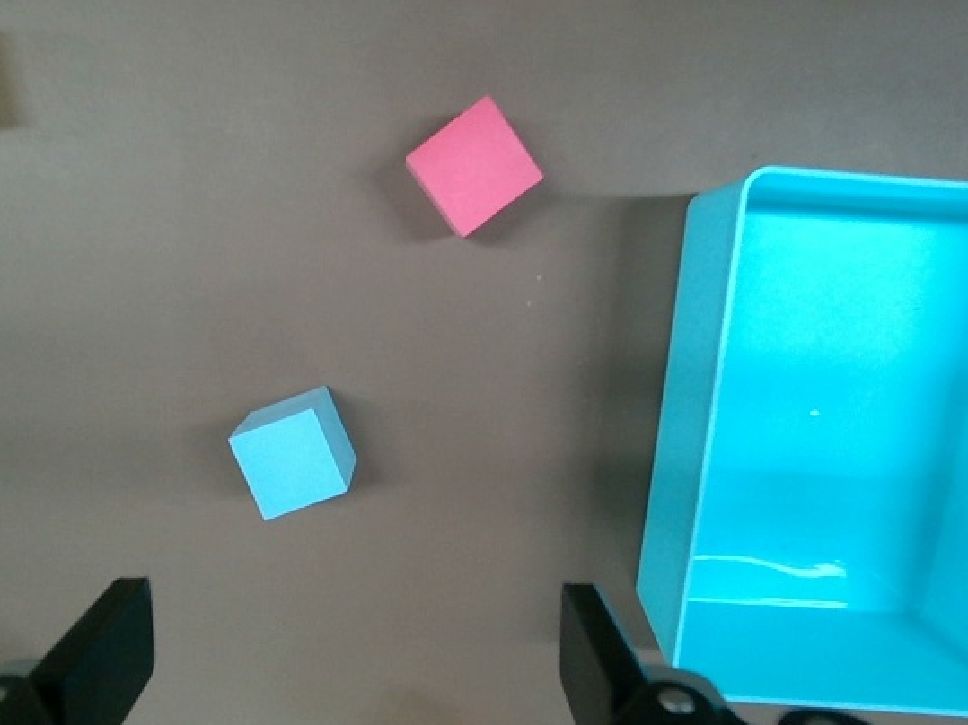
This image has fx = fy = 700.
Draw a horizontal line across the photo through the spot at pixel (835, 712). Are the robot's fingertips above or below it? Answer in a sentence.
The robot's fingertips appear above the spot at pixel (835, 712) in the photo.

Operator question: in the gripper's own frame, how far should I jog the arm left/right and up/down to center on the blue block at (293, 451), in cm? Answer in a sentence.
Move the gripper 5.9 centimeters to the left and 3.8 centimeters down.

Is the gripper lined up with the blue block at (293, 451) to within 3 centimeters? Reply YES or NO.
NO

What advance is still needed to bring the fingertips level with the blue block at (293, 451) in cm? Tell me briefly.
Close to 27.1 centimeters.

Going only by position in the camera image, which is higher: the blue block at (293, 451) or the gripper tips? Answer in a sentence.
In the camera image, the blue block at (293, 451) appears higher than the gripper tips.

